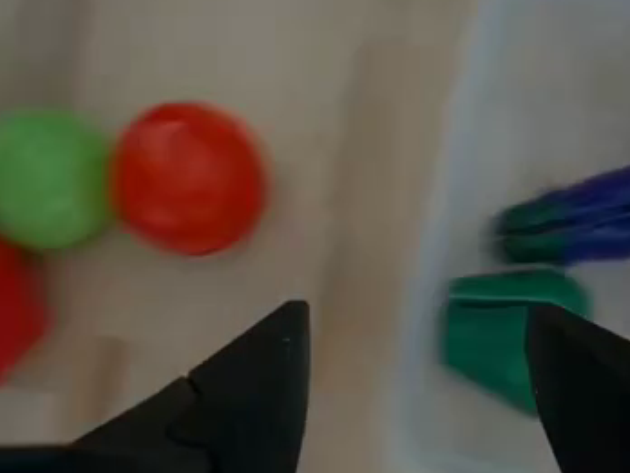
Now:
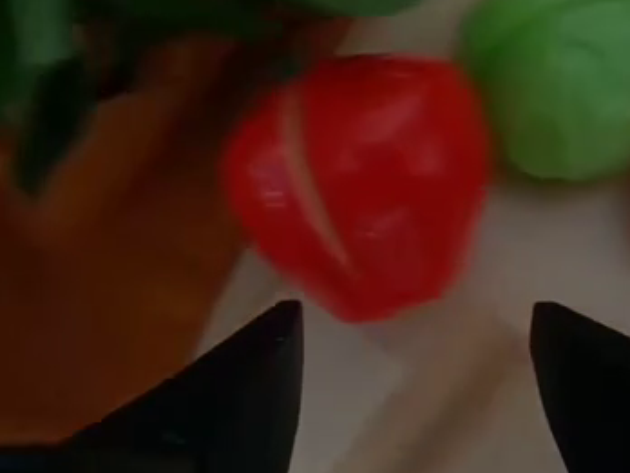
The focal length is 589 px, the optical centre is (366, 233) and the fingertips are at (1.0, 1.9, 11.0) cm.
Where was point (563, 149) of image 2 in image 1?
[51, 233]
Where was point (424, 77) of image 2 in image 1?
out of view
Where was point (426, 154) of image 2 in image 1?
out of view
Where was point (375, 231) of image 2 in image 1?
out of view
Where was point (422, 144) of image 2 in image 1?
out of view
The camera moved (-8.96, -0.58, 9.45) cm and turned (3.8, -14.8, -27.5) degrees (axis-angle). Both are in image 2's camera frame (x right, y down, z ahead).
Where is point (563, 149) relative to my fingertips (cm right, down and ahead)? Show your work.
In image 1: (51, 233)
Lens distortion: small
Without the rotation = (51, 233) rotated by (-3.8, 14.8, 27.5) degrees = (245, 171)
Shift in x = 245 - 563 = -318 px
Pixels from centre = 245 - 366 = -121 px
Depth = (focal length · move right - pixels from centre · move ahead) / shift = (589 · (-8.96) - (-121) · 9.45) / (-318) = (-5277.44 - (-1143.45)) / (-318) = -4133.99 / (-318) = 13.0 cm
Right of the camera = (x - centre x) · depth / focal length = (563 - 366) · 13.0 / 589 = 4.3 cm
Down from the camera = (y - centre y) · depth / focal length = (149 - 233) · 13.0 / 589 = -1.9 cm
Offset = (right, down, depth) - fingertips = (4.3, -1.9, 13.0) - (1.0, 1.9, 11.0) = (3.3, -3.8, 2.0) cm
Is that point where the fingertips would close? no
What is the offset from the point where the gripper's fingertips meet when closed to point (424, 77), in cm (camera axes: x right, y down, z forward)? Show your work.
In image 1: out of view, so can't triangulate
Estimated depth ≈ 11.9 cm
Right of the camera = (x - centre x) · depth / focal length = (424 - 366) · 11.9 / 589 = 1.2 cm
Down from the camera = (y - centre y) · depth / focal length = (77 - 233) · 11.9 / 589 = -3.2 cm
Offset = (right, down, depth) - fingertips = (1.2, -3.2, 11.9) - (1.0, 1.9, 11.0) = (0.2, -5.1, 0.9) cm
Is that point where the fingertips would close? no
